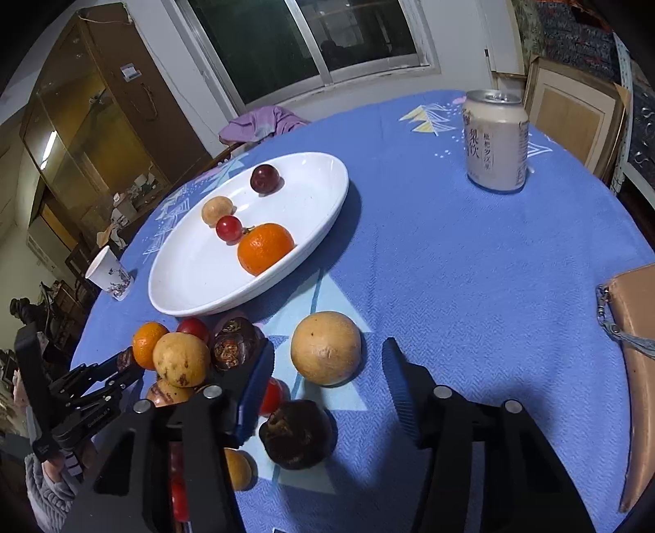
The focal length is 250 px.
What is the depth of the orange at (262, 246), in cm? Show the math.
True size ≈ 4.4 cm
Opposite edges: (240, 263), (286, 229)
Size in pixels = sqrt((286 - 240)^2 + (263 - 229)^2) = 57 px
Depth = focal length * true size / size in pixels = 250 * 4.4 / 57 = 19.3 cm
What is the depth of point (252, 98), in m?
1.164
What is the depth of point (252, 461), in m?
0.125
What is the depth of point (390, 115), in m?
0.379
